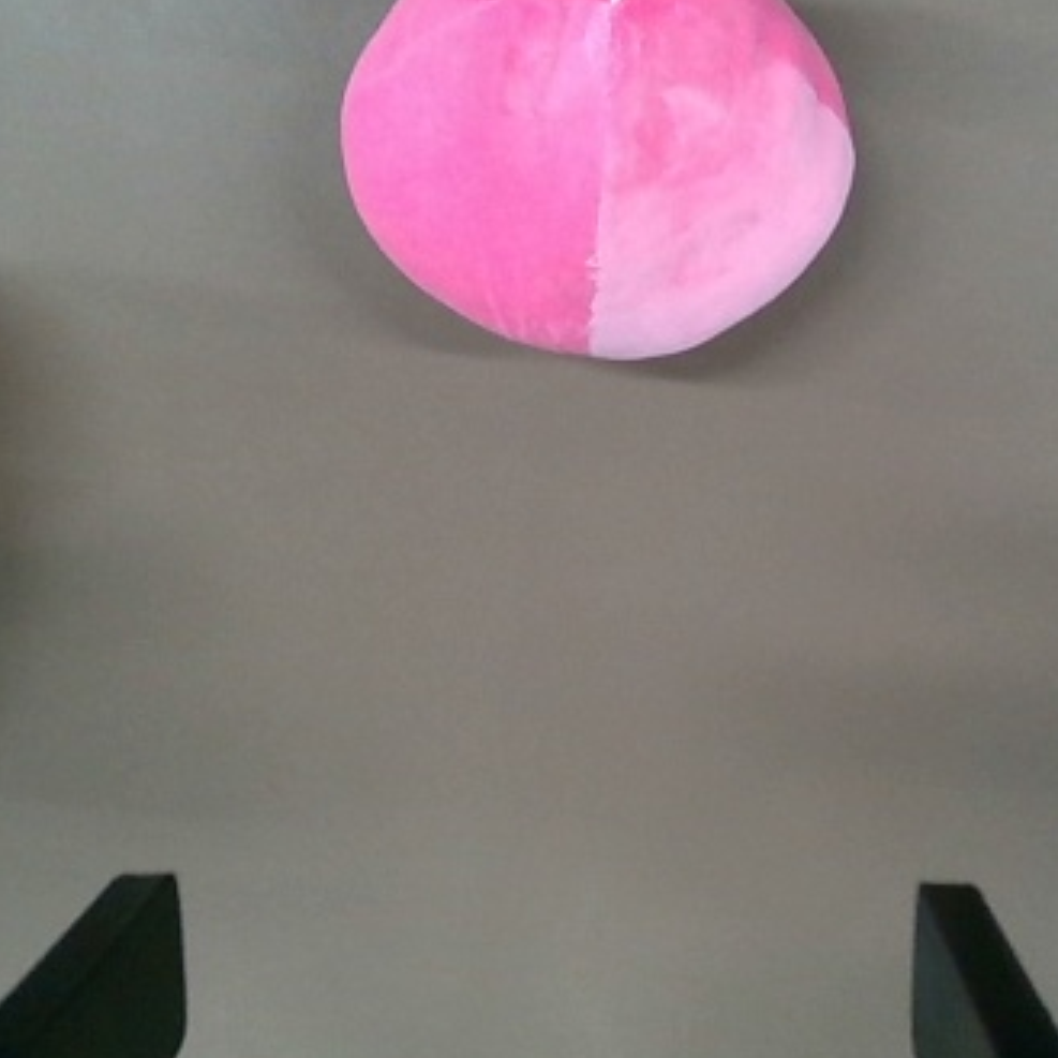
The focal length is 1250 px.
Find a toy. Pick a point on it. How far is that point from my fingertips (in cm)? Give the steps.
Where the fingertips would meet: pixel (563, 914), depth ≈ 16.4 cm
Toy: pixel (596, 120), depth ≈ 38.4 cm
Forward = object depth − fingertip depth = 38.4 − 16.4 = 22.0 cm
Right of the fingertips ≈ -0.4 cm
Down from the fingertips ≈ -16.5 cm
Straight-line distance = √(forward² + right² + down²) = √(22.0² + (-0.4)² + (-16.5)²) = 27.5 cm
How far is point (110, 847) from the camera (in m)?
0.609
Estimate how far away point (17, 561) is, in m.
0.576
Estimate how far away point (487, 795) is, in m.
0.598
